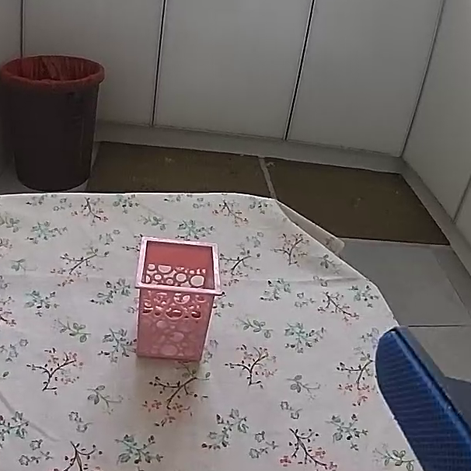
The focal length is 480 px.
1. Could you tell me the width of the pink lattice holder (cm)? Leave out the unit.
6.8
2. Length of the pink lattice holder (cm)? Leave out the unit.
12.1
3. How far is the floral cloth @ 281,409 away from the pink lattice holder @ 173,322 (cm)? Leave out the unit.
13.9
